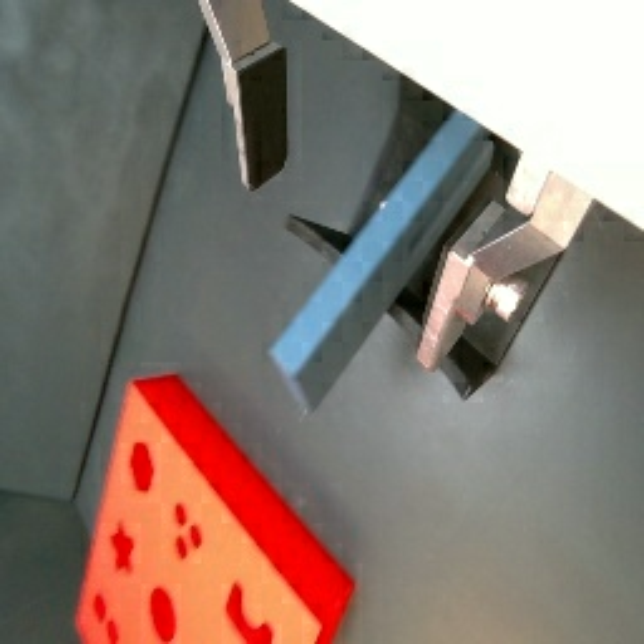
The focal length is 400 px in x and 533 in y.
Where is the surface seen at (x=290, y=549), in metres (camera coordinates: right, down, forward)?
(-0.018, 0.124, 0.287)

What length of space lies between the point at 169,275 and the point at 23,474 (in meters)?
0.29

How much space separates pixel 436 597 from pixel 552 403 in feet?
0.40

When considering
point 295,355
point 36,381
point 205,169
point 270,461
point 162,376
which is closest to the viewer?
point 295,355

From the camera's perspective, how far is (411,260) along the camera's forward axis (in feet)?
0.66

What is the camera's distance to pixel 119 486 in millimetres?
368

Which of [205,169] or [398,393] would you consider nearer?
[398,393]

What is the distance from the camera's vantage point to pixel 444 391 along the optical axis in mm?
252

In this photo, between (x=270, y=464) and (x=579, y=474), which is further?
(x=270, y=464)

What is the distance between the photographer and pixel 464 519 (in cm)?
24.6

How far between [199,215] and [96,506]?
315 millimetres

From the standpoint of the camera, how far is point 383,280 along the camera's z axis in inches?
7.37

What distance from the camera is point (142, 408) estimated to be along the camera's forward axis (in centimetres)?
34.6

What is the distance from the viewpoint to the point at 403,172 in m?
0.26

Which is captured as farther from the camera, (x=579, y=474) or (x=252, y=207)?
(x=252, y=207)

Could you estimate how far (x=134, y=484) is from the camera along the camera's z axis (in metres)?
0.35

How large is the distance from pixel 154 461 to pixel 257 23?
0.925ft

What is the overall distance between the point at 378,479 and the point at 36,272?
14.85 inches

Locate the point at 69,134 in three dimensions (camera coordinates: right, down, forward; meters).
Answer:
(-0.231, -0.134, 0.367)

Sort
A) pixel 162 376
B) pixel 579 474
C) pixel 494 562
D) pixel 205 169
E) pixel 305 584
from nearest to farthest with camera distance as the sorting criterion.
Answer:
1. pixel 579 474
2. pixel 494 562
3. pixel 305 584
4. pixel 205 169
5. pixel 162 376

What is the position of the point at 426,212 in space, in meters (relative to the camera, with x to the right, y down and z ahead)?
(0.054, -0.041, 0.190)

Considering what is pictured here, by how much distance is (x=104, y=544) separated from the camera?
0.38m

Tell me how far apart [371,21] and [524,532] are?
23.0 centimetres
